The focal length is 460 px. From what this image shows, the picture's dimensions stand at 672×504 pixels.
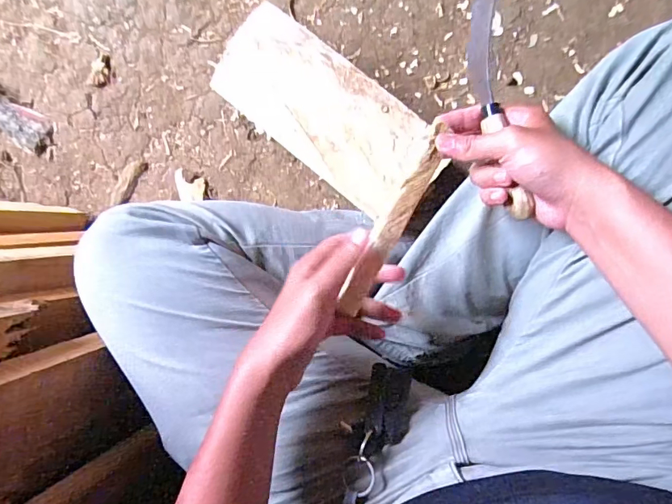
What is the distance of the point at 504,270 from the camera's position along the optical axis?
0.453 metres

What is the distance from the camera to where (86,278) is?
17.03 inches

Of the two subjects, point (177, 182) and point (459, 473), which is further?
point (177, 182)

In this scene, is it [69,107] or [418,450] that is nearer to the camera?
[418,450]

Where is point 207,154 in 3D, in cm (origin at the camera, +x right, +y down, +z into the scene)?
(-18.5, -14.0, 67.7)

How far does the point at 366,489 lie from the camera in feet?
1.265

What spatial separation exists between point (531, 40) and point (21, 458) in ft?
2.340

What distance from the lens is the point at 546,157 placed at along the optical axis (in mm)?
339

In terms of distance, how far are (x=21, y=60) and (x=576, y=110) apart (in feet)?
2.483

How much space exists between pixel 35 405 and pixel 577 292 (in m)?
0.471

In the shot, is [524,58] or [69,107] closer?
[524,58]

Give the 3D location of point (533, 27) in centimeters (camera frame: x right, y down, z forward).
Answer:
(25.2, -28.5, 59.3)

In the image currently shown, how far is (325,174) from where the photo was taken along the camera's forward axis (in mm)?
522

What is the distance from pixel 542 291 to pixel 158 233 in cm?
34.7

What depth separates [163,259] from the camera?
0.420m

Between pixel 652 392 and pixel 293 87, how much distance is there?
17.40 inches

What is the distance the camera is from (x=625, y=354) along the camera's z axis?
0.351 m

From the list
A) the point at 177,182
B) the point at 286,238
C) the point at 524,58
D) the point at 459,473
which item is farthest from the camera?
the point at 177,182

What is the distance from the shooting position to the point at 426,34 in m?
0.612

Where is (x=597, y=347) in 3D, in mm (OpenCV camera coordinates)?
(208, 76, 364)

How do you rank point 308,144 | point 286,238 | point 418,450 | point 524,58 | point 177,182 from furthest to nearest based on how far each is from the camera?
point 177,182, point 524,58, point 308,144, point 286,238, point 418,450

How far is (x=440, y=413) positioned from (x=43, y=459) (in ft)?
1.182

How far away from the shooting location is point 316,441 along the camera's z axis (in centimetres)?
41.3
